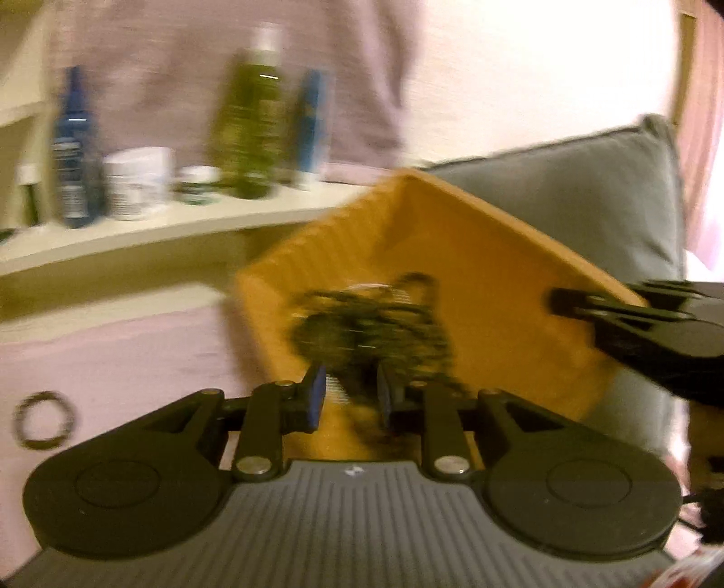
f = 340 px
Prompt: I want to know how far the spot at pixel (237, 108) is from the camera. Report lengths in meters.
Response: 0.27 meters

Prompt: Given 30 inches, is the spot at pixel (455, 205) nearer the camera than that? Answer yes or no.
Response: yes

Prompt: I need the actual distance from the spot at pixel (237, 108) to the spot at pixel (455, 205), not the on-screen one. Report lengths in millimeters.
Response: 215 millimeters

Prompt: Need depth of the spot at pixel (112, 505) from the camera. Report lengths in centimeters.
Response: 4 centimeters

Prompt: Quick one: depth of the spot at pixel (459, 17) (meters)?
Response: 0.37 meters

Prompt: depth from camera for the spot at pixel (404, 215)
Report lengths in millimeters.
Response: 324 millimeters

